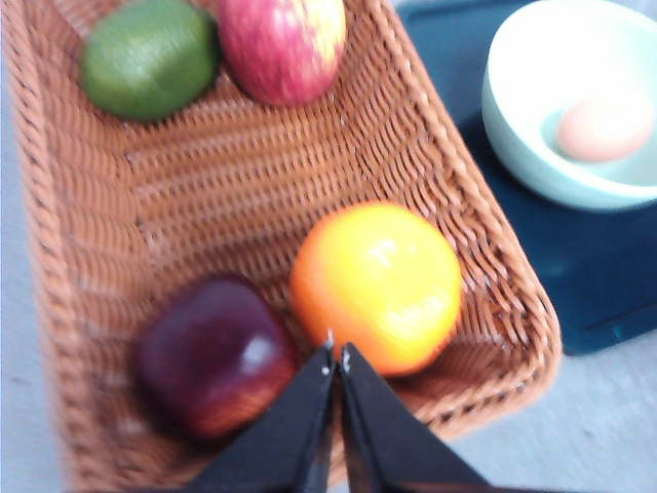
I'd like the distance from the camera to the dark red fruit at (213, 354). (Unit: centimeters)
Around 17.2 cm
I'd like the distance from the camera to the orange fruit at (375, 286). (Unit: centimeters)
Around 19.0 cm
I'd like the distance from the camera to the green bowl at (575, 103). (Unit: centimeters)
Around 32.2 cm
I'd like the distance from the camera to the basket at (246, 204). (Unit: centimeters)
Around 26.5 cm
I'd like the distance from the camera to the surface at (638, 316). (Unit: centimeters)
Around 27.2 cm
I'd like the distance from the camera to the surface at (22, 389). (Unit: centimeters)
Around 22.5 cm
